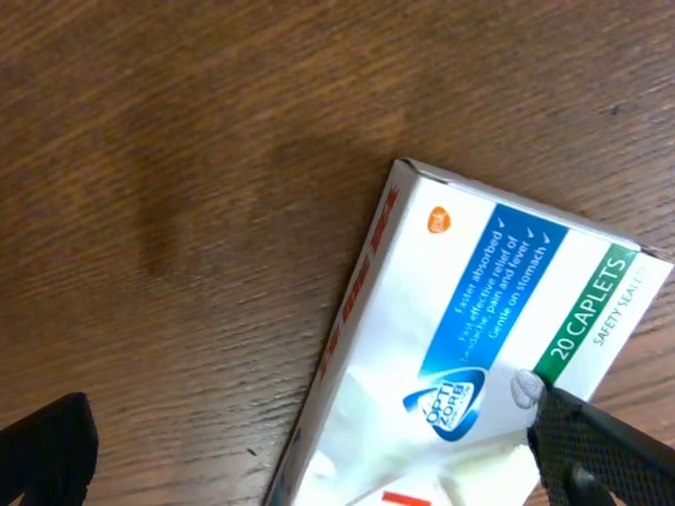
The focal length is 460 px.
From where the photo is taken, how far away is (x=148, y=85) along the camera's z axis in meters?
0.102

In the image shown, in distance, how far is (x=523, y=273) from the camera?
0.286 ft

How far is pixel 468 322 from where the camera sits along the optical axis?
90 millimetres

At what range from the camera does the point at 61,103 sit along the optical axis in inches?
4.10

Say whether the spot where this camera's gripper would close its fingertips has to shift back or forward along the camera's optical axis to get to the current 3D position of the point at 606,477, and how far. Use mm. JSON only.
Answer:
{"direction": "back", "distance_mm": 20}

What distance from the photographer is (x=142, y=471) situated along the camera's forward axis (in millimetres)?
136

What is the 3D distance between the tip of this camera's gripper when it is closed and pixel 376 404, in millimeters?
13

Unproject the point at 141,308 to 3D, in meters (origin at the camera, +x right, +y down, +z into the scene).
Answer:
(-0.052, 0.015, 0.119)

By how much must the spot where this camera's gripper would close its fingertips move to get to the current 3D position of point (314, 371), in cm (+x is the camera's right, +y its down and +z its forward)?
(-0.1, -0.2, 2.7)

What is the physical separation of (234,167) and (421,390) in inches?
2.55

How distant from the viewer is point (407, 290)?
0.088m

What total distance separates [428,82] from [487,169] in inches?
0.92

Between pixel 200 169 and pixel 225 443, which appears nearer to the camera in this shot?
pixel 200 169

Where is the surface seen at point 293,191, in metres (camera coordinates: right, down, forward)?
(-0.011, -0.014, 0.107)

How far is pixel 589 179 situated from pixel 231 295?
89 millimetres

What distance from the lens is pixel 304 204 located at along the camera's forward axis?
108mm

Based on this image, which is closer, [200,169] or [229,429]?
[200,169]

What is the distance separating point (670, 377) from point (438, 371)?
0.067 m

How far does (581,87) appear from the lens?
0.319 feet

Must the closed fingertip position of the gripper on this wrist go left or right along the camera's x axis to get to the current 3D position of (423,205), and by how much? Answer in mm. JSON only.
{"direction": "right", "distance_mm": 20}

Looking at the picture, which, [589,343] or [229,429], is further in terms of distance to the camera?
[229,429]

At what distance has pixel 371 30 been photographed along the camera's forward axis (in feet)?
0.315

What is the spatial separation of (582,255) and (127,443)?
0.430 ft

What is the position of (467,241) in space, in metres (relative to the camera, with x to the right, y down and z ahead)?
(0.024, -0.002, 0.085)

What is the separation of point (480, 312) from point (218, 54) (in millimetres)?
78
